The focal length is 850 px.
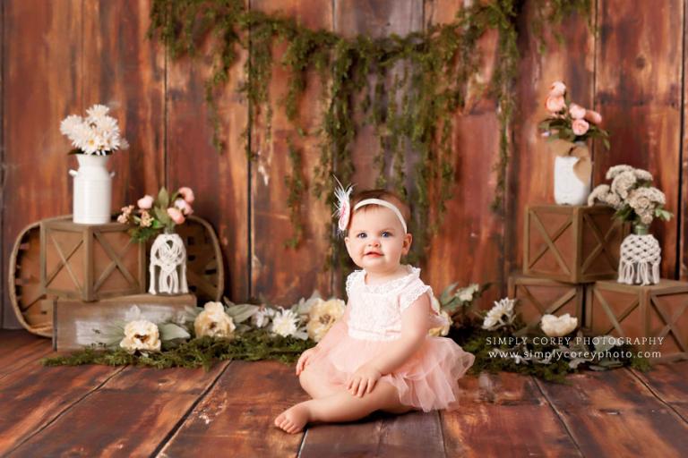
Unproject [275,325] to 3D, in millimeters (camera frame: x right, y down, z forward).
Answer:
(-226, 318, 2793)

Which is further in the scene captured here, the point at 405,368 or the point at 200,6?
the point at 200,6

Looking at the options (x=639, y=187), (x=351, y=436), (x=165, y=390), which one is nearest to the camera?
(x=351, y=436)

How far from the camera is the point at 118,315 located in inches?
109

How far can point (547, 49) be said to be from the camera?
3.01 metres

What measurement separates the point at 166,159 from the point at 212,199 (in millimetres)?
226

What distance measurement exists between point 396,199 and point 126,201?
1.38 metres

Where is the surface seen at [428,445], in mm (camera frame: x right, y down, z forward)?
(183, 469, 1832)

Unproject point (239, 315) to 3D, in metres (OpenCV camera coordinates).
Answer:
(-0.36, 0.30, 2.89)

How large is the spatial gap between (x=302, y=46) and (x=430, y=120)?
52cm

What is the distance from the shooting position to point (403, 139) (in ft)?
9.94

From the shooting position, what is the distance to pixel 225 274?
3166 millimetres

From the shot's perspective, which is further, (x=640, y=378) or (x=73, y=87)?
(x=73, y=87)

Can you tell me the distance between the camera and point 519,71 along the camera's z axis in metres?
3.03

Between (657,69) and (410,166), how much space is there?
92cm

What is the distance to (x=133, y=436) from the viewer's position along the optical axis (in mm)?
1842

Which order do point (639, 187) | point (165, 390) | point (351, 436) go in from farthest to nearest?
point (639, 187), point (165, 390), point (351, 436)

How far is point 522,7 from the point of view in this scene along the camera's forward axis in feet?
9.86

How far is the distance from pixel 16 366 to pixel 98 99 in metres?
1.07

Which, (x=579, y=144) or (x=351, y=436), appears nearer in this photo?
(x=351, y=436)

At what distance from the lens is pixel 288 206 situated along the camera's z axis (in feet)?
10.2

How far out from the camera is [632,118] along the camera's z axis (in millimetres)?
2971

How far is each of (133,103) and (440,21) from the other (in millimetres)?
1158
